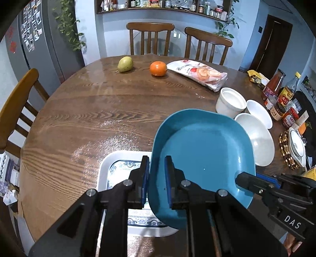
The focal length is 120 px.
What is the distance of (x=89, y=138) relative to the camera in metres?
0.245

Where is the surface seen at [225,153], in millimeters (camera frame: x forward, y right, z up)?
(142, 89, -32)

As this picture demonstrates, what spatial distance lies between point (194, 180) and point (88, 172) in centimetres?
20.0

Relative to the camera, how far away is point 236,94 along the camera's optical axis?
29.2 cm

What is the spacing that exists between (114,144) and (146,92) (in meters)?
0.181

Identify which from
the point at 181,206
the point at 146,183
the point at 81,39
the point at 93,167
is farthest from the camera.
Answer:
the point at 81,39

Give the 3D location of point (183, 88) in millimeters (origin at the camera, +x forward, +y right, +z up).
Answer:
(370, 81, 131)

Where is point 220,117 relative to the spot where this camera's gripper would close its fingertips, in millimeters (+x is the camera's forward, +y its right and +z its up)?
(15, 83, 51)

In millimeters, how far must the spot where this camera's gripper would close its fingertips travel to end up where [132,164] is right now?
104

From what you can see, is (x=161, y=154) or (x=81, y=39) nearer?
(x=161, y=154)

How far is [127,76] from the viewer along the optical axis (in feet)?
1.291

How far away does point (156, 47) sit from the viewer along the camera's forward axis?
38.14 inches

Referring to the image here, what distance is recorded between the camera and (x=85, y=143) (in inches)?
9.37

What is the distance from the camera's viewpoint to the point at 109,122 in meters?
0.275

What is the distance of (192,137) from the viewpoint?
143mm

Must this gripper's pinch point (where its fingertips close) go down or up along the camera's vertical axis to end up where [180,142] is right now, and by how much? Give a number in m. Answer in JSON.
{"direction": "up", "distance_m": 0.020}

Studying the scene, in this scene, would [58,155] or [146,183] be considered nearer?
[146,183]

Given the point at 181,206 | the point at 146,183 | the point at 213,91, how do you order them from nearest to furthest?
the point at 181,206
the point at 146,183
the point at 213,91

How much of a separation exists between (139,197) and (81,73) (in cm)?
57.5

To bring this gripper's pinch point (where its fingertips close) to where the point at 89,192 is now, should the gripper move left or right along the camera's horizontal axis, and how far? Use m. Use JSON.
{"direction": "left", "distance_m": 0.046}

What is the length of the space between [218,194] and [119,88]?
14.73 inches

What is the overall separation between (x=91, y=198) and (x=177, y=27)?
143.5 centimetres

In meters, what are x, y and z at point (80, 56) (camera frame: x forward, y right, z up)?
(0.982, -0.896, 0.829)

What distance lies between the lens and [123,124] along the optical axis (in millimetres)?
274

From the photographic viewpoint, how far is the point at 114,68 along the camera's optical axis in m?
0.435

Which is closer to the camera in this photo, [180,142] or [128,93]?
[180,142]

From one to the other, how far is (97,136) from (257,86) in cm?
77.6
